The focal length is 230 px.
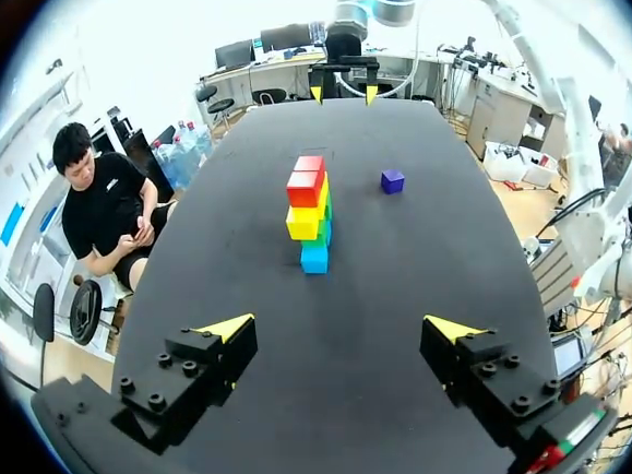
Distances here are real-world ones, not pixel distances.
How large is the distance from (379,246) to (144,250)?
0.916 metres

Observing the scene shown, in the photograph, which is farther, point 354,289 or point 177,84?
point 177,84

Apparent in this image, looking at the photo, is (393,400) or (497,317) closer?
(393,400)

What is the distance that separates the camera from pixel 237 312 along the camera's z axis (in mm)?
285

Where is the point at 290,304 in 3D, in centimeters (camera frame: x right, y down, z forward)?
(-3.3, 8.6, 28.5)

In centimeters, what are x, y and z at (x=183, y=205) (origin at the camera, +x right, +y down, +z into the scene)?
(-29.5, -6.7, 44.7)

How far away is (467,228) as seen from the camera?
12.44 inches

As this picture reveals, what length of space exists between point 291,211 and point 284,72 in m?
3.107

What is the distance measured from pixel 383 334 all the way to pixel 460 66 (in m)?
2.656

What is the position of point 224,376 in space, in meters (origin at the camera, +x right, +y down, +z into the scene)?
(-0.035, 0.051, 0.069)

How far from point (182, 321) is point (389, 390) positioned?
29.1 centimetres

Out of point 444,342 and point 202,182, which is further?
point 202,182

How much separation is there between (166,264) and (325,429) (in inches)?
14.16

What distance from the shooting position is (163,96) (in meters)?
1.762

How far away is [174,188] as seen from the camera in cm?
183.6

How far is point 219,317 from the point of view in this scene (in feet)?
0.928

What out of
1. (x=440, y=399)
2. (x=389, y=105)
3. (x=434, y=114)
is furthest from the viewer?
(x=389, y=105)

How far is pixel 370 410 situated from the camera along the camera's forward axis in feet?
0.626

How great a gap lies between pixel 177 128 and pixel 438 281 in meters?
2.562

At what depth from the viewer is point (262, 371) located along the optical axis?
0.233 meters

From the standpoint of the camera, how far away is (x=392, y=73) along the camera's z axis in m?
2.198

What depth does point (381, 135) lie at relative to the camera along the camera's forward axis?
0.519 m

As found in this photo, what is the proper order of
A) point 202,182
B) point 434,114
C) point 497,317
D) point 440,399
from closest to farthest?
1. point 440,399
2. point 497,317
3. point 202,182
4. point 434,114
